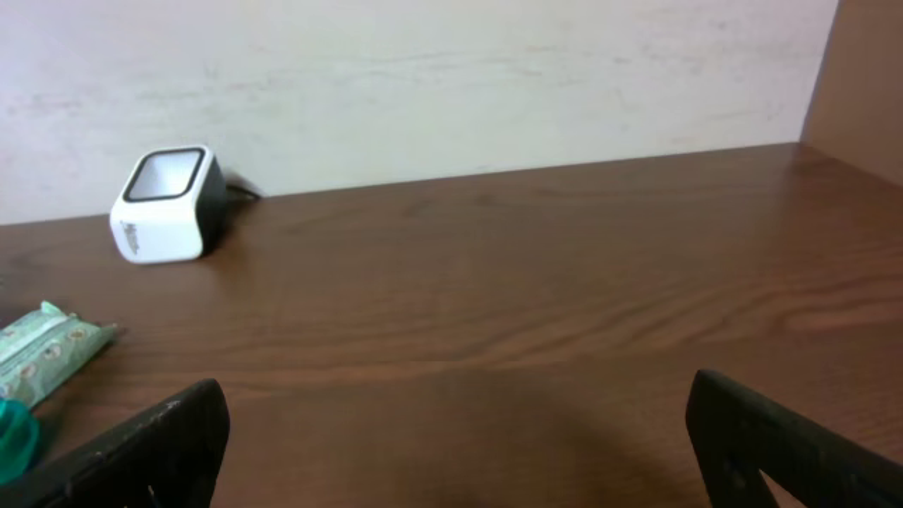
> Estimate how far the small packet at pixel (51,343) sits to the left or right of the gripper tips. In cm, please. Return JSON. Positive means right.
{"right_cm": -29.5}
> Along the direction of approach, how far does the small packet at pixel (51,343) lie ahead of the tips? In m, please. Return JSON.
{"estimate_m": 0.203}
